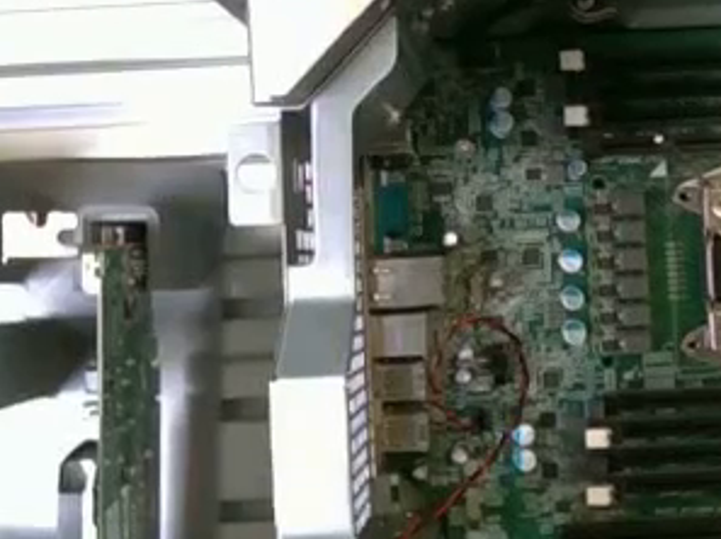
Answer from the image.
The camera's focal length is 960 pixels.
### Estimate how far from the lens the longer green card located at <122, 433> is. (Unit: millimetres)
I'd estimate 330 mm.

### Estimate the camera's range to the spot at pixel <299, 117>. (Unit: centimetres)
23.1 cm, roughly.

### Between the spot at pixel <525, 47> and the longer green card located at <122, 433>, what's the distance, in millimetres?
Just about 197 mm.

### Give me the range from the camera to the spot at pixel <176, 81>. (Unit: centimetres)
Somewhere near 39.9 cm.

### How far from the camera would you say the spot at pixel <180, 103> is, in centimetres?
It's 39.9 cm away.

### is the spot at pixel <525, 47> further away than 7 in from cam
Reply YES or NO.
YES

